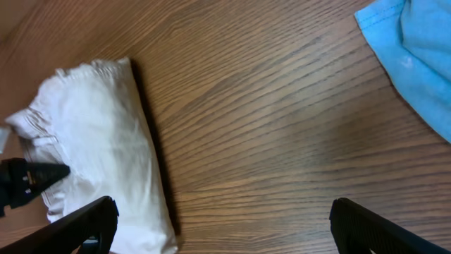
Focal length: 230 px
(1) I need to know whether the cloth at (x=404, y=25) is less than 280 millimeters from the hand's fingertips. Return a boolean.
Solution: true
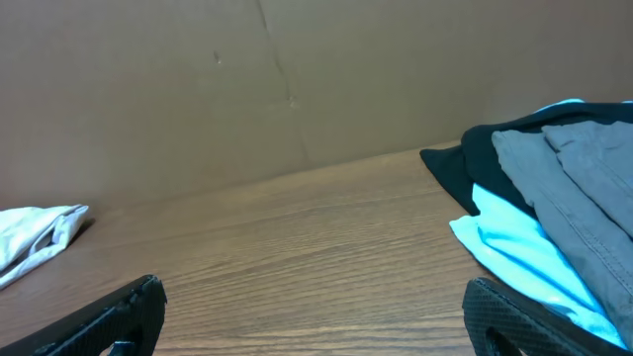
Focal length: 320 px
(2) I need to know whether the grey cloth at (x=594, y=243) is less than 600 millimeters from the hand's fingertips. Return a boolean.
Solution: true
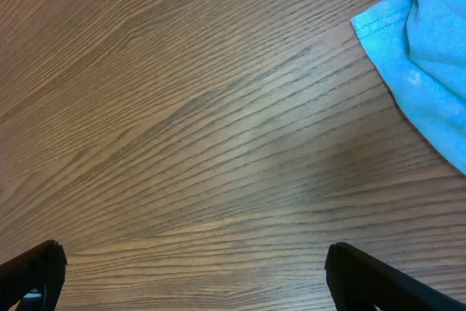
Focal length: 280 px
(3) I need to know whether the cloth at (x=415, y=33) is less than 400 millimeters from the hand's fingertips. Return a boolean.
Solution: true
